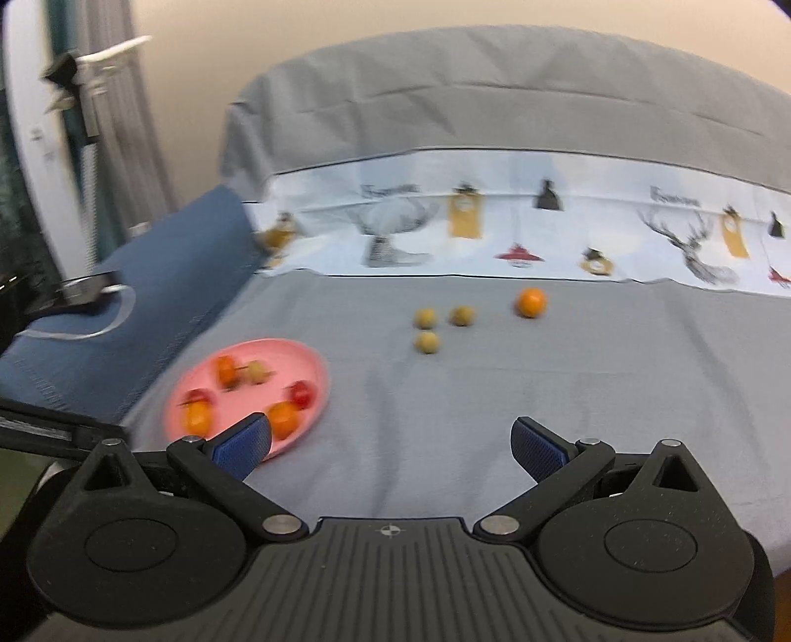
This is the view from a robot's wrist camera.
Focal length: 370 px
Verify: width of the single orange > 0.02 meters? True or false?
true

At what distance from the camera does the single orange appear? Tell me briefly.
Close to 0.463 meters.

